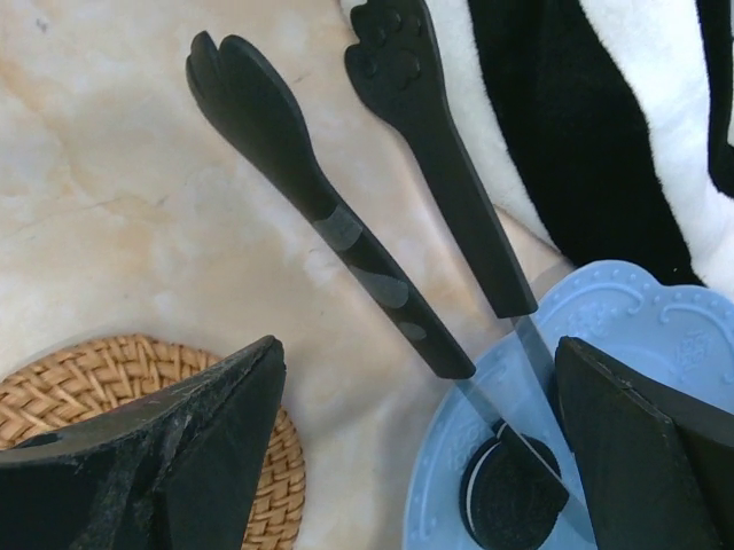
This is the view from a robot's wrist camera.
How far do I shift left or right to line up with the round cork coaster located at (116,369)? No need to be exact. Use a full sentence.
The left-right offset of the round cork coaster located at (116,369) with respect to the end effector is 9 cm to the left.

